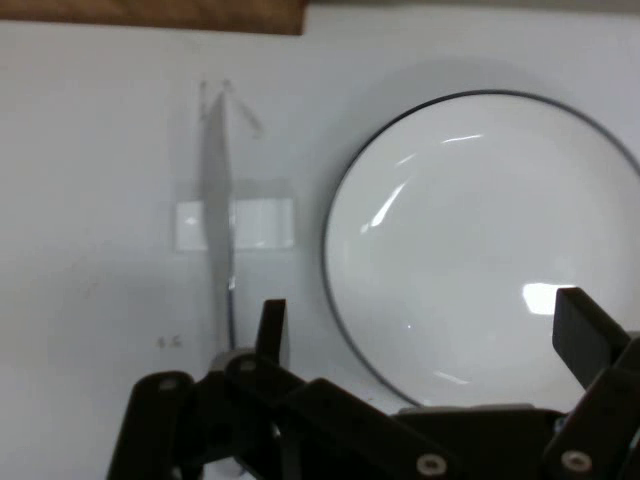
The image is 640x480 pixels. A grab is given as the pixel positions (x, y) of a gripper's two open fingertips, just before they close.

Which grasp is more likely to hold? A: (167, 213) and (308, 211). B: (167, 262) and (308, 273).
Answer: A

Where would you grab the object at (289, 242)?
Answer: [[166, 218], [307, 246]]

